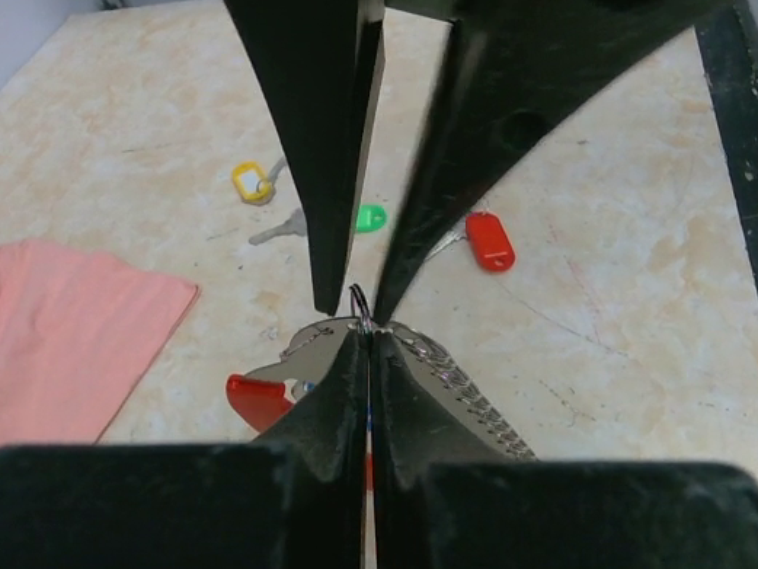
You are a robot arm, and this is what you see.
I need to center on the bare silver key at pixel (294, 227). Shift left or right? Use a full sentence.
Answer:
For alignment with the bare silver key at pixel (294, 227), the direction of travel is left.
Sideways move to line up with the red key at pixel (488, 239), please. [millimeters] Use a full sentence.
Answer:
The arm's lateral step to align the jaws with the red key at pixel (488, 239) is 70 millimeters right.
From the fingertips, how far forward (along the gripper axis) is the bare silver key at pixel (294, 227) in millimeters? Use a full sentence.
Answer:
In the gripper's forward direction, the gap from the tips to the bare silver key at pixel (294, 227) measures 198 millimeters.
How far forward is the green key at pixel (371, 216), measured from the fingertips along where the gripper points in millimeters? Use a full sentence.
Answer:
Ignoring sideways offset, the green key at pixel (371, 216) is ahead of the fingertips along the tool axis by 197 millimeters.
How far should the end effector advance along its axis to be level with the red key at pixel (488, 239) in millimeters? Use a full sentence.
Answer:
Along where the gripper points, the separation between its tips and the red key at pixel (488, 239) is 158 millimeters.
